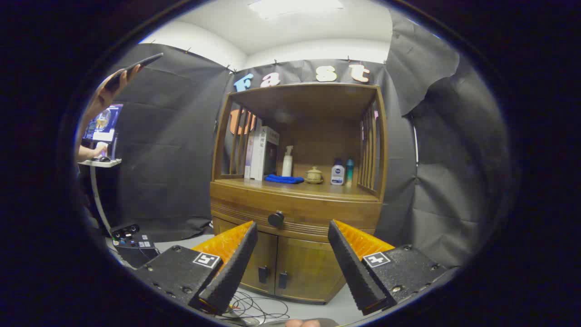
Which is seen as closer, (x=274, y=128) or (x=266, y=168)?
(x=266, y=168)

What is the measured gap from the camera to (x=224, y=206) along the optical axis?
425mm

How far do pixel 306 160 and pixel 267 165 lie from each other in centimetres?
20.2

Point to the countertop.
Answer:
(317, 186)

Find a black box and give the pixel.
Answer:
(134, 245)

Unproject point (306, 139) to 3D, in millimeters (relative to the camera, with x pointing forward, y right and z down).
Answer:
(742, 61, -154)

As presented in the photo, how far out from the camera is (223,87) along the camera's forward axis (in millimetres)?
1258

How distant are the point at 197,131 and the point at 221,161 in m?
0.896

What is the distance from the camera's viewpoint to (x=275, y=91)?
471mm

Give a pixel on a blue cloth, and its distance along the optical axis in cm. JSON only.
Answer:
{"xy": [283, 179], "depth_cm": 61.8}

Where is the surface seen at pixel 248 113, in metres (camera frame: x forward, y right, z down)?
(0.691, -0.241, -0.310)

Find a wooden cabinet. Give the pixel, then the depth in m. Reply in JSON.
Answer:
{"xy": [297, 200], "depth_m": 0.372}

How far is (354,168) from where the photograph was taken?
2.200ft

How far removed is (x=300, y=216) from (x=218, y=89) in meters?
1.616

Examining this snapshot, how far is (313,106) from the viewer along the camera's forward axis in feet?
1.873

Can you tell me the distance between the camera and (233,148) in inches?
22.28

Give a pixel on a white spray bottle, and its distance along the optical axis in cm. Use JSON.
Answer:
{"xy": [287, 161], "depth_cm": 70.9}

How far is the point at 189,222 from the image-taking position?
1016mm

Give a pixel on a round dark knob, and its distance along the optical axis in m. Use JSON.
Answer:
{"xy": [275, 219], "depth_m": 0.346}

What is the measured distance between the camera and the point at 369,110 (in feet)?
1.550

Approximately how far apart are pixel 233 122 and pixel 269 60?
1.061 m

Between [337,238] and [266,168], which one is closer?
[337,238]

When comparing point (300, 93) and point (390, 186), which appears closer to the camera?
point (300, 93)
